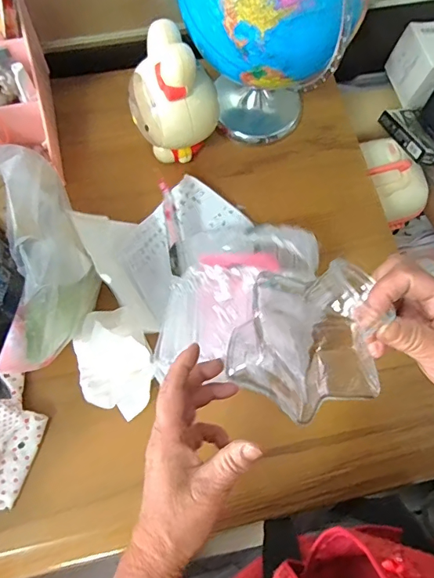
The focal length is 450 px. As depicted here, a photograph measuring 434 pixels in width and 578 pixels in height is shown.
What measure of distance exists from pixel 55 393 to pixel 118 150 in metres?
0.362

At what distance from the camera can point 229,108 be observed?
677 mm

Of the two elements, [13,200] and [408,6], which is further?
[408,6]

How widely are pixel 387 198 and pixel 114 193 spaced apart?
1.621ft

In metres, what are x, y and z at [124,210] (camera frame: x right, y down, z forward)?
(-0.135, -0.115, 0.652)

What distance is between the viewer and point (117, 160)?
0.669 m

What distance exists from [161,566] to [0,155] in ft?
1.415

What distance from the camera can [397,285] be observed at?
301mm

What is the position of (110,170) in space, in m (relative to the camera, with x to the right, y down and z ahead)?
(-0.157, -0.175, 0.660)

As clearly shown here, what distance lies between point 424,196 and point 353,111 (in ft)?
0.693

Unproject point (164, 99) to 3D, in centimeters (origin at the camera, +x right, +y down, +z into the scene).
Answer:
(-6.5, -23.5, 55.4)

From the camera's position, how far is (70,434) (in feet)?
1.827

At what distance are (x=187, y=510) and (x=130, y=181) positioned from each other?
492 mm

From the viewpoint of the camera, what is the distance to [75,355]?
0.581 meters

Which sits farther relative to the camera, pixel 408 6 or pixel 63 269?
pixel 408 6

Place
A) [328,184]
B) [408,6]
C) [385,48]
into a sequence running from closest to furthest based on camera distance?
[328,184] → [408,6] → [385,48]

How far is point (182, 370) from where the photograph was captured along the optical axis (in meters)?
0.351

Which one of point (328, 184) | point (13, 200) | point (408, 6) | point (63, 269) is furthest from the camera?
point (408, 6)

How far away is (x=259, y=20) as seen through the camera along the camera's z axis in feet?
1.504

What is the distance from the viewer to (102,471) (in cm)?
56.6

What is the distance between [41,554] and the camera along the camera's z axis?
1.773 feet

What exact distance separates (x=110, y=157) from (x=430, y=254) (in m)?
0.586

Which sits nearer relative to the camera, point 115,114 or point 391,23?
point 115,114
